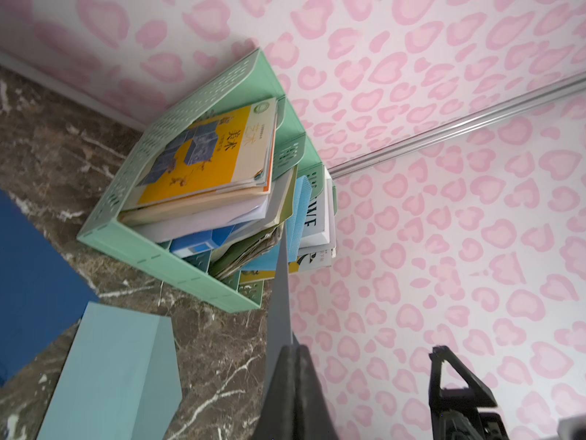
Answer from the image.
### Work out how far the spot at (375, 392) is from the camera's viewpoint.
71.6 centimetres

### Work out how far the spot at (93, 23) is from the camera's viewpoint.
31.7 centimetres

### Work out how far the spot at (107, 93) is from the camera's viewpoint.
42.0 centimetres

